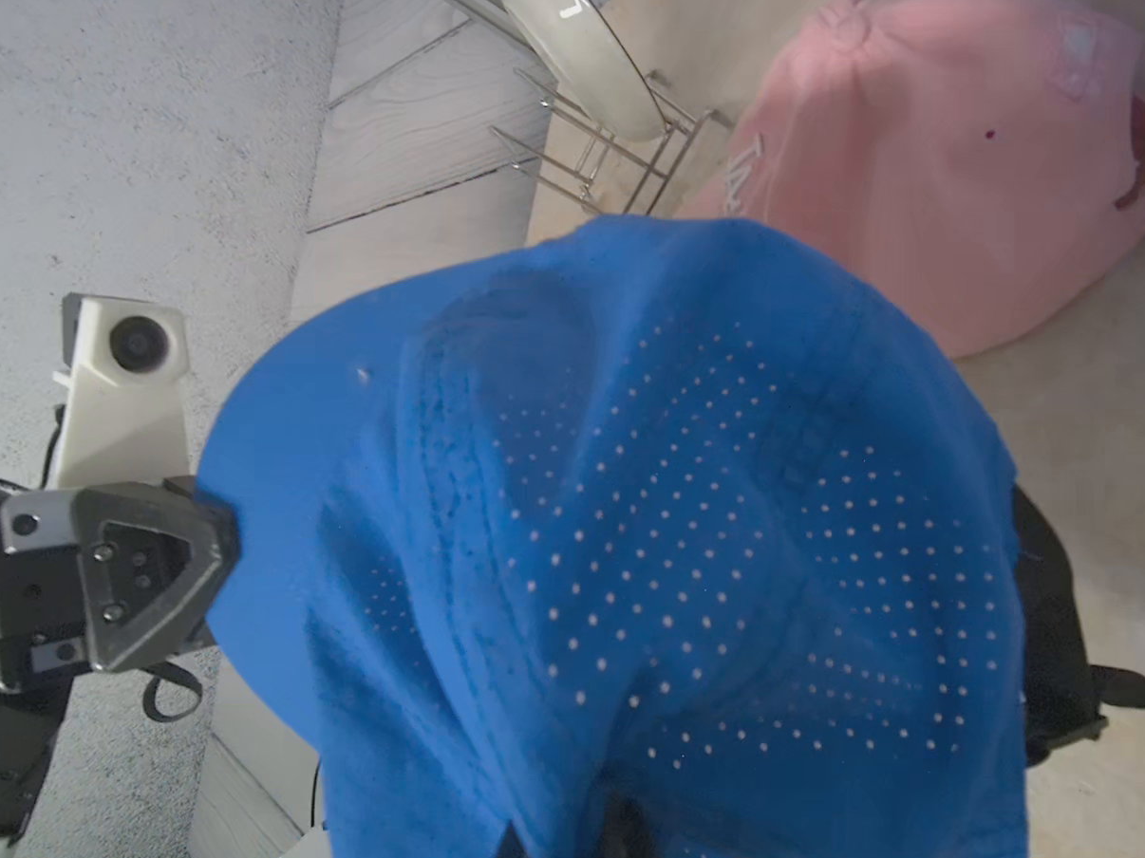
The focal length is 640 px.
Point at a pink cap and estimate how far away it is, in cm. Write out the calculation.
Pixel: (950, 152)
Edges: (775, 54), (1139, 242)
Apparent span = √((1139 − 775)² + (242 − 54)²) = 410 px
Physical span ≈ 16.2 cm
Distance = focal length × physical span ÷ apparent span = 640 × 16.2 ÷ 410 = 25.3 cm
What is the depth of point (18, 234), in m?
0.53
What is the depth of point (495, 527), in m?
0.09
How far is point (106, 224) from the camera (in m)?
0.56
